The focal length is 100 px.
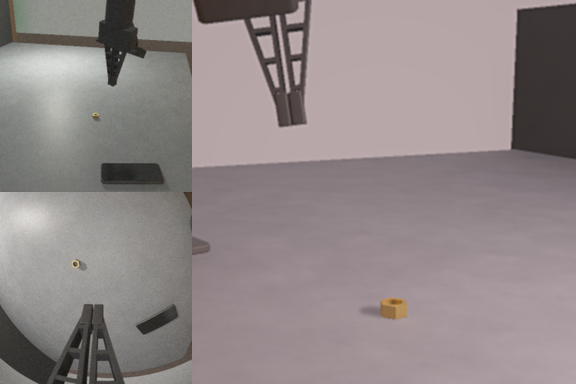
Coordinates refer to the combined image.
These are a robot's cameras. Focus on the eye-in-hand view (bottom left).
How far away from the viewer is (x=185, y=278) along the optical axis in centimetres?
18.0

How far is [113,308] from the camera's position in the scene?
27.0cm

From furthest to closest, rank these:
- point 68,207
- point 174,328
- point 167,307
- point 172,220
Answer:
point 174,328 → point 167,307 → point 68,207 → point 172,220

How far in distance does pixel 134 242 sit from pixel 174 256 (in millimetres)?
109

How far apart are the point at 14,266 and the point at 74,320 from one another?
331mm

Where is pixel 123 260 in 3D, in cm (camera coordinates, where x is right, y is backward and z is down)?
(6.2, -20.5, -6.3)

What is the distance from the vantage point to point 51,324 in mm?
384

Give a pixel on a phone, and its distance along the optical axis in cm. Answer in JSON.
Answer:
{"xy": [157, 320], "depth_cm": 24.8}

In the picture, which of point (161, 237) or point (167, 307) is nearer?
point (161, 237)

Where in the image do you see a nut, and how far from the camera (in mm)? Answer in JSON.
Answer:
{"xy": [74, 264], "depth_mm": 230}

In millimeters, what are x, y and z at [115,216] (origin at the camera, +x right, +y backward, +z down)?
(39, -164, -153)

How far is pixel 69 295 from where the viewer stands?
11.09 inches

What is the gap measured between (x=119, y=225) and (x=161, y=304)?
236 mm

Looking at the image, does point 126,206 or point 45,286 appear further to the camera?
point 45,286

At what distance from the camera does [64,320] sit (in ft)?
1.131

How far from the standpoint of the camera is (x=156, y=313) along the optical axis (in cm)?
24.5

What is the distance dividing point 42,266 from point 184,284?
0.416m

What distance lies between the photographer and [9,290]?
36.8 cm

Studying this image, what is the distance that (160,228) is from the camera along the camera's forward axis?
151 millimetres
